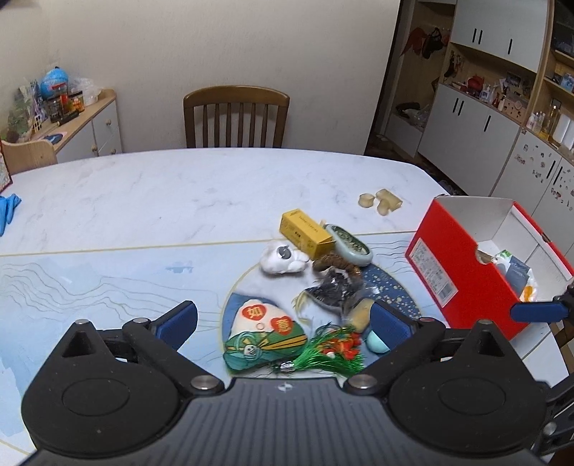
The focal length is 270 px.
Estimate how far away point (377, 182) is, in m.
0.562
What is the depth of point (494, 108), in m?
1.481
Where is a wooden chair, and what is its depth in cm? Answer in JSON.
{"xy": [236, 95], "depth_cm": 101.5}
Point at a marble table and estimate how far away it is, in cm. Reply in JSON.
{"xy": [161, 194], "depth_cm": 43.1}
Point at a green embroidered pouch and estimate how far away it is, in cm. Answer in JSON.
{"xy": [266, 337], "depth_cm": 22.8}
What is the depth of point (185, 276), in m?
0.313
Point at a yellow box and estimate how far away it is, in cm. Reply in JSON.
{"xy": [305, 233], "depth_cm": 35.4}
